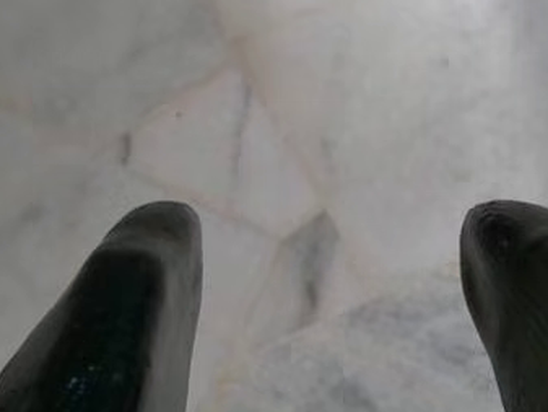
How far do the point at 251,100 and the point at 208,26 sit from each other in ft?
0.342

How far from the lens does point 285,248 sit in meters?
0.666

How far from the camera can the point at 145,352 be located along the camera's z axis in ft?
0.201

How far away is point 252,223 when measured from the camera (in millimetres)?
673

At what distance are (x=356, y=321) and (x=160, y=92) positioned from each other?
322 millimetres

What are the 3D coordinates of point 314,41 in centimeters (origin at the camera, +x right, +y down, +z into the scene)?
(4.3, -17.8, 71.9)

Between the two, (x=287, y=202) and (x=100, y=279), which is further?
(x=287, y=202)

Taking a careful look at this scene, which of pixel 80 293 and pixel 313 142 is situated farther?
pixel 313 142

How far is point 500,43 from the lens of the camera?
2.345 ft

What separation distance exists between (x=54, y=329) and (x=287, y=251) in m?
0.604

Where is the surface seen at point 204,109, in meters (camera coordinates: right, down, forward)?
(-0.076, -0.103, 0.706)

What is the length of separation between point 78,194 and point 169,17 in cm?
22.9

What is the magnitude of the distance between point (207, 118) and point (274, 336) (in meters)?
0.240

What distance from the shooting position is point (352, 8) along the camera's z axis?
0.729 meters

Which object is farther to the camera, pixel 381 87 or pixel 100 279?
pixel 381 87

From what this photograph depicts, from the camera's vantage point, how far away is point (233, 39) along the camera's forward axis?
72.7 cm

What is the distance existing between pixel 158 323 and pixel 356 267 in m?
0.603

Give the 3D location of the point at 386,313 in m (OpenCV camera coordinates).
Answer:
(0.109, 0.105, 0.648)

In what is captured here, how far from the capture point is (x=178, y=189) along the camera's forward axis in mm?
683

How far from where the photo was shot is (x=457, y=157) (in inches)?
26.99

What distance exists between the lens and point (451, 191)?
0.677 meters
